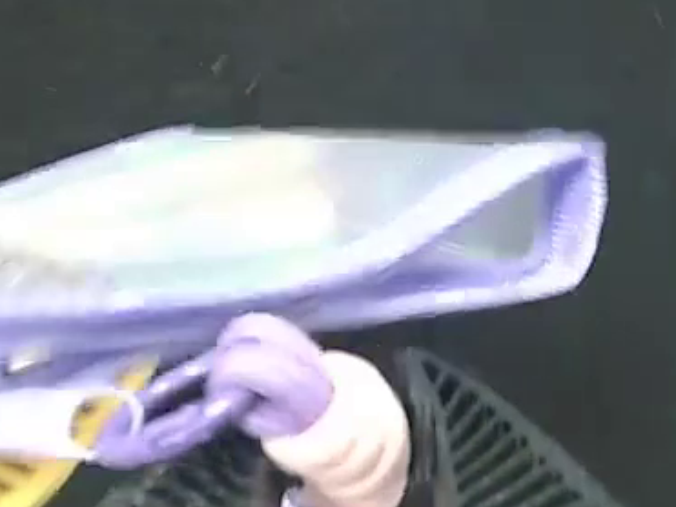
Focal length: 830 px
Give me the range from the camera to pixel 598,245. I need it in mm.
358 millimeters
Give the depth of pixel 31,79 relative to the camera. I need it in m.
0.335 meters
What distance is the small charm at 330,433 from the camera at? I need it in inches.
4.5 inches
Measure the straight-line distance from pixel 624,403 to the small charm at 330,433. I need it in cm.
26.2 centimeters
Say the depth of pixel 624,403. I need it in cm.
34.3 centimeters
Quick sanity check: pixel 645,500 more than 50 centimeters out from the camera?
no
